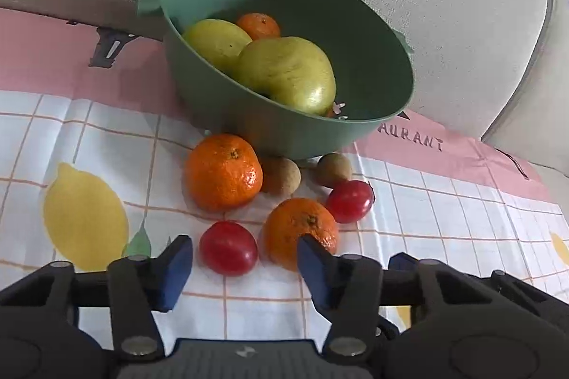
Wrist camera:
Is the red tomato at (228, 249) more than 1.8 centimetres in width? -> Yes
teleop here, will the orange fruit at (223, 170) fit between the pads at 6 centimetres open? -> Yes
how far away is the red tomato at (228, 249) from the camera in this shot
Roughly is fine. Don't use digits. -> Eighteen centimetres
Which one is more distant from the lens: the orange fruit at (223, 170) or the small orange at (257, 24)? -> The small orange
